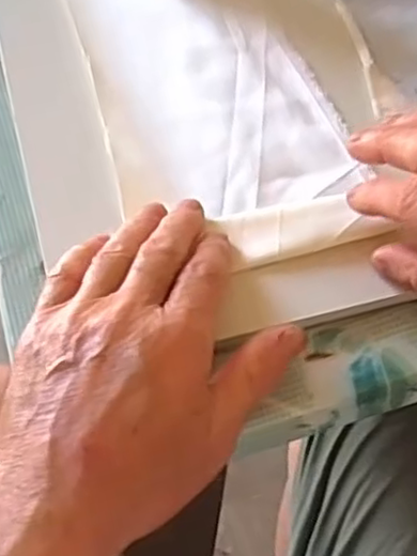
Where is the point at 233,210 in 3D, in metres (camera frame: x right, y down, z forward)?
(0.013, -0.036, 0.378)

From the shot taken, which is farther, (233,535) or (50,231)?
(233,535)

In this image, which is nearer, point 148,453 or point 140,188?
point 148,453

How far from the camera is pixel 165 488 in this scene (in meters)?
0.278

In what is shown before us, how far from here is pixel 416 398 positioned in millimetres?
350

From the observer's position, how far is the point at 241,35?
1.518ft

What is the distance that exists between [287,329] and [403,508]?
22.5 centimetres

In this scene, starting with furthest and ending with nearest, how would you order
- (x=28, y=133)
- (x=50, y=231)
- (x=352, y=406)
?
(x=28, y=133), (x=50, y=231), (x=352, y=406)

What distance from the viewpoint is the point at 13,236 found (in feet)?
1.234

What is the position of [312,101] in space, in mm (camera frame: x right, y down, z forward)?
(62, -105, 427)

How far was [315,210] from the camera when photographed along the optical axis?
14.54 inches

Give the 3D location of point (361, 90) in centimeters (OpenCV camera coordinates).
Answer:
(9.2, -11.3, 43.1)

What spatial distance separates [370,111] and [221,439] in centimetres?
22.6

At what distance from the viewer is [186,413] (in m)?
0.281

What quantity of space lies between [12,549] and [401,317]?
204mm

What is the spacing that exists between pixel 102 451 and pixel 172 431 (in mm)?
28

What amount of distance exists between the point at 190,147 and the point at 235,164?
29 mm

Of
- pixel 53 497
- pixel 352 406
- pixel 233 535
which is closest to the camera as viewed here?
pixel 53 497

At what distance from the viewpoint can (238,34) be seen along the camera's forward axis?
18.23 inches

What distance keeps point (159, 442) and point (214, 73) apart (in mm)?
251

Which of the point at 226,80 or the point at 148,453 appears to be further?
the point at 226,80

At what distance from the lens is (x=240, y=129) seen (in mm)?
413

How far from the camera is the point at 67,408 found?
0.897ft
